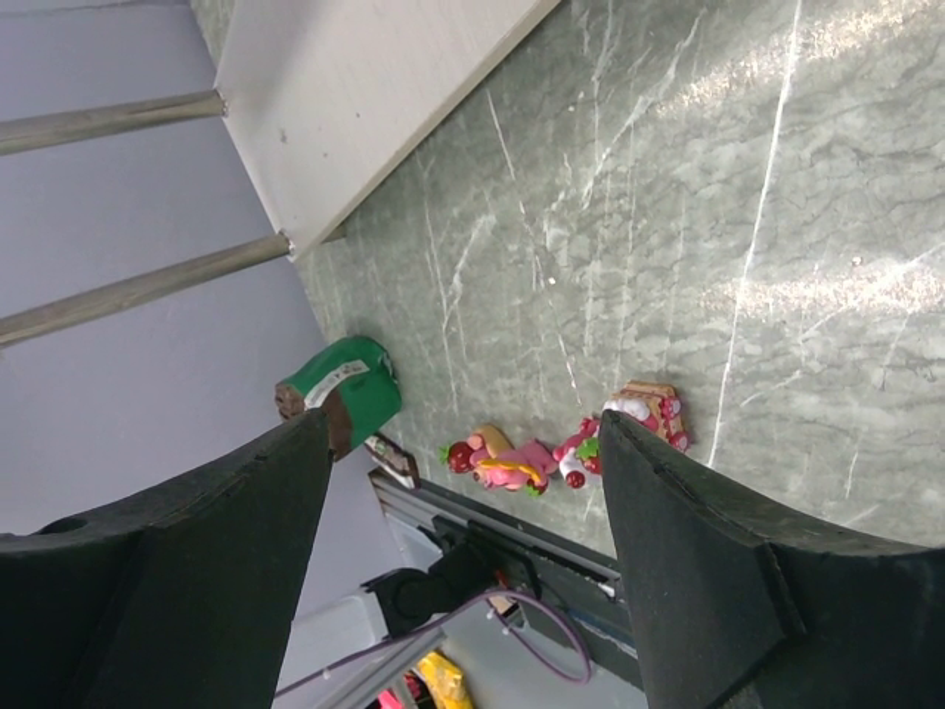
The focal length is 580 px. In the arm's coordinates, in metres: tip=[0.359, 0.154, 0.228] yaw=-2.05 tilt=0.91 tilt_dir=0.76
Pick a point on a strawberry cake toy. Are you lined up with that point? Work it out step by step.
Strawberry cake toy: pixel (493, 468)
Where the gripper would land if it went straight down: (840, 216)
Gap right in the image ≈ -0.177 m
Gap up in the image ≈ -0.269 m
Image right, in the arm's axes = (cos(yaw), sin(yaw)) = (cos(-2.05), sin(-2.05)) = (-0.461, -0.887)
Image up, in the arm's axes = (-sin(yaw), cos(yaw)) = (0.887, -0.461)
Move = gap right × image right + gap up × image up = -0.177 × (-0.461, -0.887) + (-0.269) × (0.887, -0.461) = (-0.157, 0.281) m
Target = tip + move = (0.359, 0.154) + (-0.157, 0.281) = (0.202, 0.435) m
Distance to move = √((-0.157)² + 0.281²) = 0.322 m
Lined up (within 0.02 m)? 0.322 ≥ 0.02, so no
